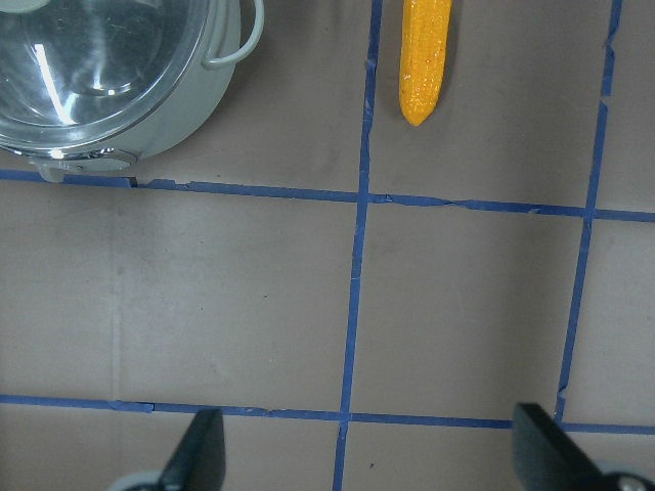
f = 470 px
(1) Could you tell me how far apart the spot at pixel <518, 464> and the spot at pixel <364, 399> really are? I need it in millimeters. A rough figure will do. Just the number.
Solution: 382
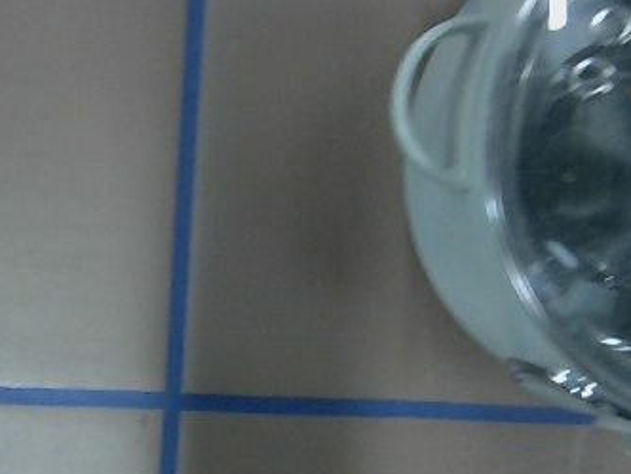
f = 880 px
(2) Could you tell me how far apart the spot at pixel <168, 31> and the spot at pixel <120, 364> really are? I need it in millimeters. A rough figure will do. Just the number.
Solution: 184
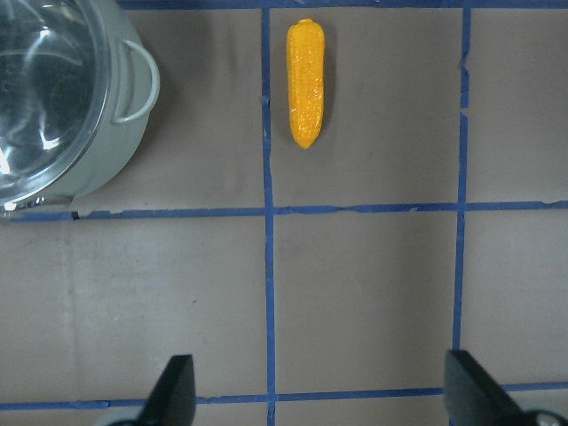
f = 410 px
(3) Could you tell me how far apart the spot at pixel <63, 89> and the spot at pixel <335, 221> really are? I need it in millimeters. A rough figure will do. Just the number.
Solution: 330
